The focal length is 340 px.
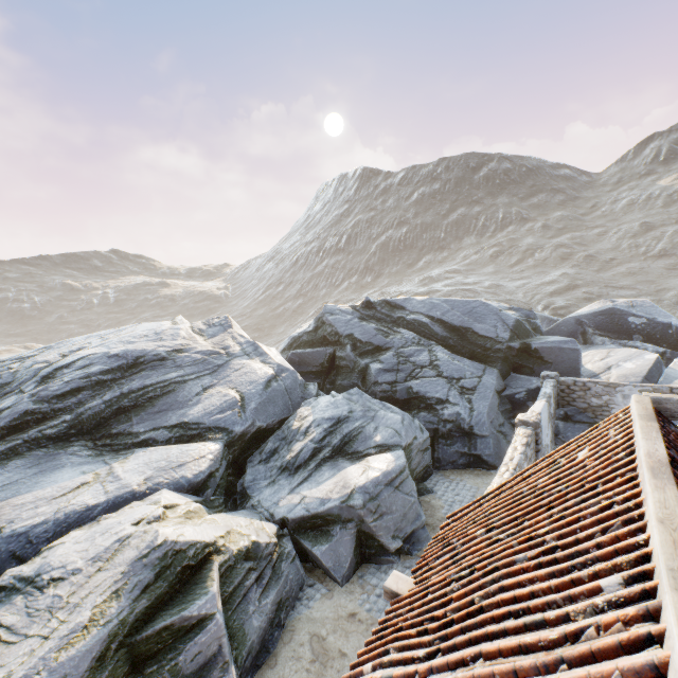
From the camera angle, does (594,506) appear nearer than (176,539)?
Yes

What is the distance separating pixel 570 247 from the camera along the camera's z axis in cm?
5809

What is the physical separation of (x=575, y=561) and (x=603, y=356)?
2076 cm

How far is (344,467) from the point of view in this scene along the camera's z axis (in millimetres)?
11586

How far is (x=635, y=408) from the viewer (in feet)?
15.4

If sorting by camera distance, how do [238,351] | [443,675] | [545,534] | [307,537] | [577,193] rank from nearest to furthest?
[443,675] < [545,534] < [307,537] < [238,351] < [577,193]

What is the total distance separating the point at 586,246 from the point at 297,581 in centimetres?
6943

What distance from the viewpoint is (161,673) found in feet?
18.9

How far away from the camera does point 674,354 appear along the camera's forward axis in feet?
60.3

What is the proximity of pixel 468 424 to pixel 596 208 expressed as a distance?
8258 cm

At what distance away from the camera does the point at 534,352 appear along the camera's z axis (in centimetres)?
1822

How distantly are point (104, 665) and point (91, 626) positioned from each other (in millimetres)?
602

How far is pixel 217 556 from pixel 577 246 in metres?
70.4

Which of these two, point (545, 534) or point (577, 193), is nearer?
point (545, 534)

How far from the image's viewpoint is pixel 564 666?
7.47ft

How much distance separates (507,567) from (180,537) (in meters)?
6.31

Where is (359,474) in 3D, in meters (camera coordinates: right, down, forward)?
(0.67, 4.38, 10.99)

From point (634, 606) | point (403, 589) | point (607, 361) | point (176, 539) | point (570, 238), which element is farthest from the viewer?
point (570, 238)

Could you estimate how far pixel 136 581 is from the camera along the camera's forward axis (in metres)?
6.19

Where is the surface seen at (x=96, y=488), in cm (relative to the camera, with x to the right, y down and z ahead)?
(-693, 429, 971)

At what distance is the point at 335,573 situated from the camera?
927cm

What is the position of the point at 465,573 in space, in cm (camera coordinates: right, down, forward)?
(165, 306, 442)

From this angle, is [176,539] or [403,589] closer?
[403,589]
